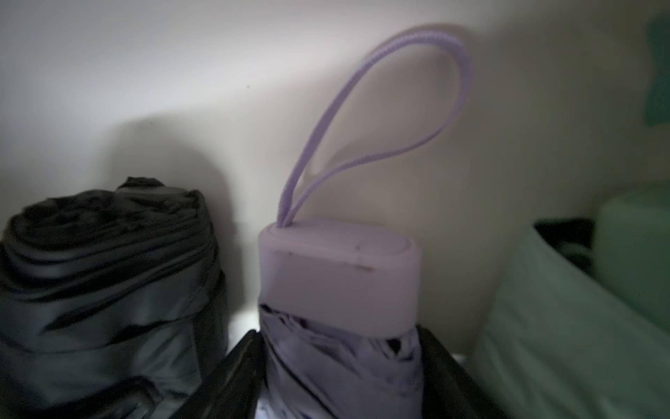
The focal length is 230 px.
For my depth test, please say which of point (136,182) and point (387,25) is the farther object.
point (136,182)
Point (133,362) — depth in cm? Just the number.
7.7
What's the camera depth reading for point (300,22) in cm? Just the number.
7.1
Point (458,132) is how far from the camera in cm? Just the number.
7.4
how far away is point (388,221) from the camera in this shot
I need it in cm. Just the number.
8.6
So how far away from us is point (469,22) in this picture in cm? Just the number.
6.5
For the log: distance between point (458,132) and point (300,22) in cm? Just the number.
5.8
